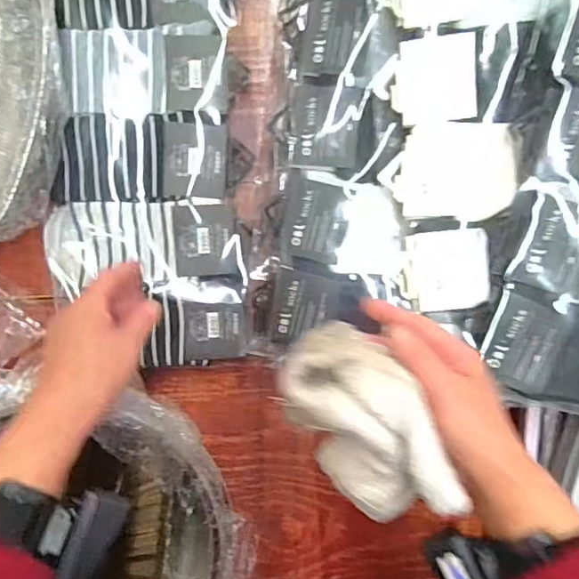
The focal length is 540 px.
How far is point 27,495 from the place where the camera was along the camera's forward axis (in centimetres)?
30.0

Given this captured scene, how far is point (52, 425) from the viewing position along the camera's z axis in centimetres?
31.6

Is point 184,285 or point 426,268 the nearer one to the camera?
point 426,268

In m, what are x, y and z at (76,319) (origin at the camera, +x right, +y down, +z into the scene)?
(-0.141, 0.021, 0.351)

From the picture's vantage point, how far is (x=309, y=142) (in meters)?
0.51

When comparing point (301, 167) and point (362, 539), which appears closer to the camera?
point (301, 167)

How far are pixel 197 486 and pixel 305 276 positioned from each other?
21.6cm

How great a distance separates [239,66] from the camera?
556 millimetres

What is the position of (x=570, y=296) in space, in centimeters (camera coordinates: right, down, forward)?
(22.4, 0.7, 43.5)

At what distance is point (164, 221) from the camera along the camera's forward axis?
537 mm

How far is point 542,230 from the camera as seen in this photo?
0.44 meters

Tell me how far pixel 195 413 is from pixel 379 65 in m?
0.38

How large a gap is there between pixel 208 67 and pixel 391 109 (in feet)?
0.63

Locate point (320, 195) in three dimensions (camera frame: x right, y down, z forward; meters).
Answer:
(0.028, -0.086, 0.505)

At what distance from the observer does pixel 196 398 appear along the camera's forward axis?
1.867 ft

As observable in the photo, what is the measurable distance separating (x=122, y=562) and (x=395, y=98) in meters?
0.48

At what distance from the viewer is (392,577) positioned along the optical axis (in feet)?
1.89

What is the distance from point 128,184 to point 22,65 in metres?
0.13

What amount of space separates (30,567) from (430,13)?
49.7 cm

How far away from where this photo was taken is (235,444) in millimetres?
577

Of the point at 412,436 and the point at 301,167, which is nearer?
the point at 412,436

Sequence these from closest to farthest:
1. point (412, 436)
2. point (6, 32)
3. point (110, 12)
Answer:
point (412, 436) → point (6, 32) → point (110, 12)

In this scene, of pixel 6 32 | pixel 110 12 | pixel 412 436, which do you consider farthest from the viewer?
pixel 110 12
